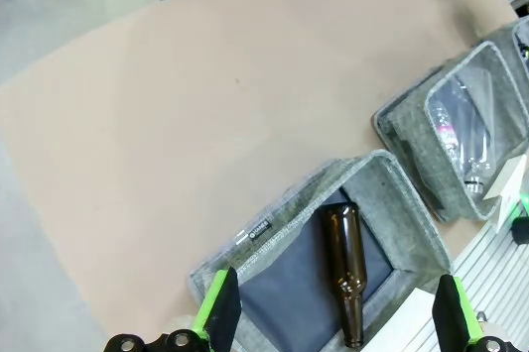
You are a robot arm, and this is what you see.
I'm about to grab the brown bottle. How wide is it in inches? ~1.9 inches.
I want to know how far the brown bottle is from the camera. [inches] ~18.2 inches.
